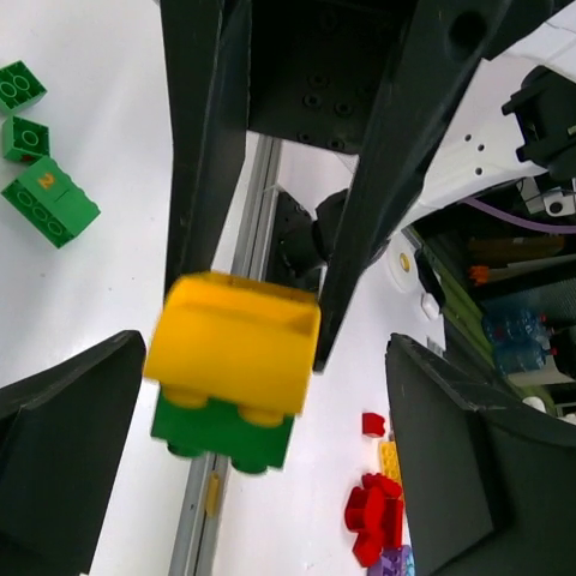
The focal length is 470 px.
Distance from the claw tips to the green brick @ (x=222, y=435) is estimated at 5.4 cm.
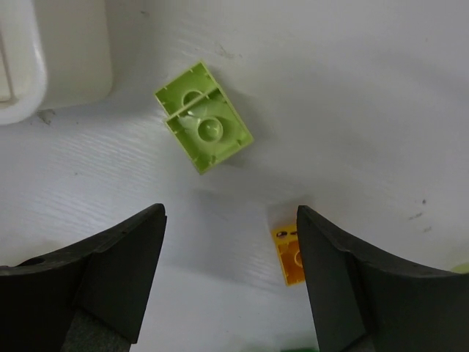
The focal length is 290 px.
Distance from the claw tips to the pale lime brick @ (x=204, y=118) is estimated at 4.8 cm.
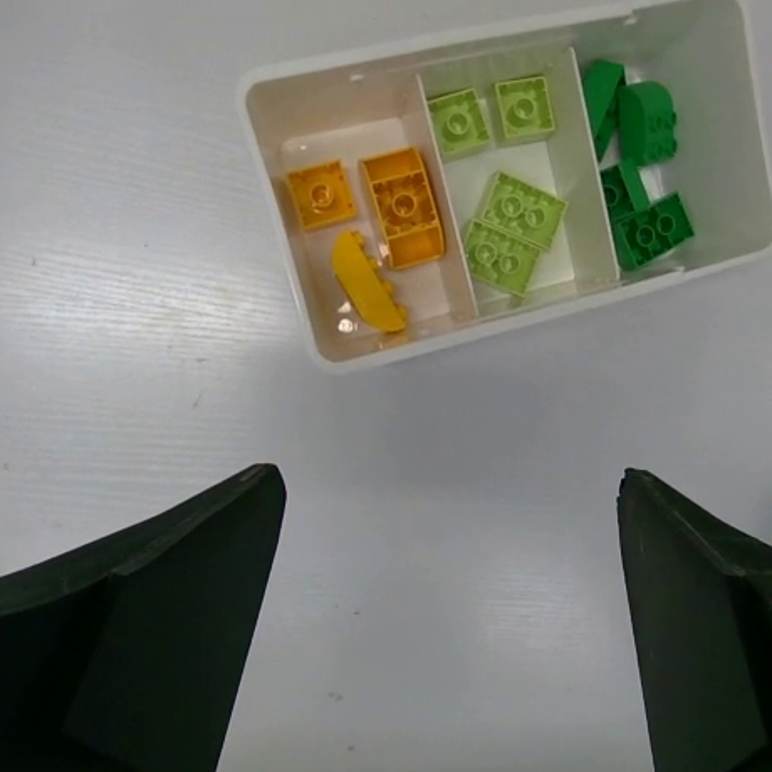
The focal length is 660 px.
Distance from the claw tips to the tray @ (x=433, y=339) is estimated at 18.5 cm.
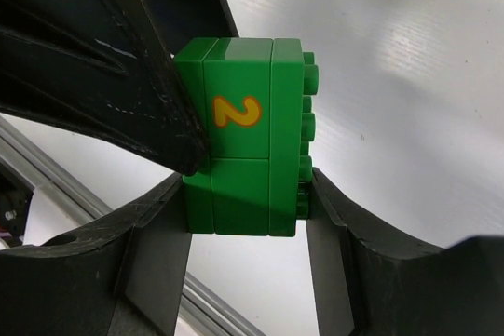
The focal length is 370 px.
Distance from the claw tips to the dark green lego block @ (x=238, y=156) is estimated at 3.4 cm.
